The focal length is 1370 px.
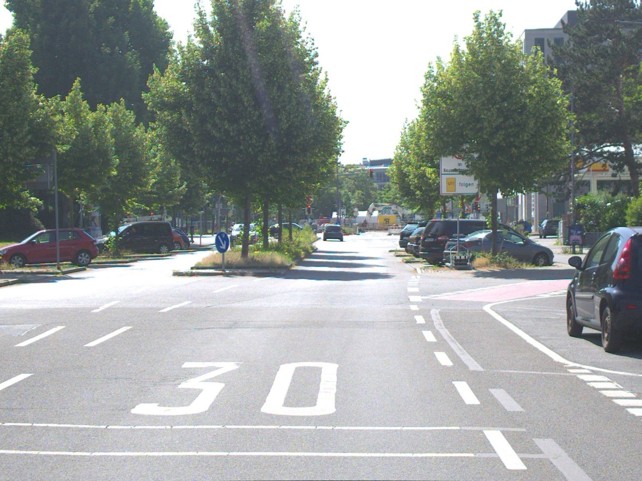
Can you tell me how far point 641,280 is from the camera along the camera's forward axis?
15.6 meters

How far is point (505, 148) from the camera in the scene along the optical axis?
42710 millimetres

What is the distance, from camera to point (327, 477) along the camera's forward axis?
324 inches

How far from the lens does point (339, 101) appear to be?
44.1m

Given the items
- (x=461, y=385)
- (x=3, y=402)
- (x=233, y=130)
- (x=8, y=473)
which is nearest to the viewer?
(x=8, y=473)

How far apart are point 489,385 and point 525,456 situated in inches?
149

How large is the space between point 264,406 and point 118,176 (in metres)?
45.3

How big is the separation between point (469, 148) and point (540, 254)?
171 inches

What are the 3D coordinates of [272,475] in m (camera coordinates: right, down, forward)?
(-0.29, 1.41, 8.29)

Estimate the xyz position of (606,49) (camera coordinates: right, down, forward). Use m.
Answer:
(15.64, -10.37, 75.18)

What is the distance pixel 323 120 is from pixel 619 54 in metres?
37.4

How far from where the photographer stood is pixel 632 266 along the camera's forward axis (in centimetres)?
1568

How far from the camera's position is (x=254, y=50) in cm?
4297

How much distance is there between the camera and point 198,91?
4357 cm

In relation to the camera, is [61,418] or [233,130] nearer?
[61,418]

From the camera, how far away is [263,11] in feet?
142

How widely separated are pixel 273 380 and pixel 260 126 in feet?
97.4

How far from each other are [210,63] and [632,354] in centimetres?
2932

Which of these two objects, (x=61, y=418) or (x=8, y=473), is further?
(x=61, y=418)

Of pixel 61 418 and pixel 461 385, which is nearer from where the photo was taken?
pixel 61 418

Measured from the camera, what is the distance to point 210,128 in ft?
140

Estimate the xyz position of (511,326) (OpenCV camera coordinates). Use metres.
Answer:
(2.76, 1.23, 19.88)

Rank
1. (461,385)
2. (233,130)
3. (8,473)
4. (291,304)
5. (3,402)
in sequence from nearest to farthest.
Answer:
1. (8,473)
2. (3,402)
3. (461,385)
4. (291,304)
5. (233,130)
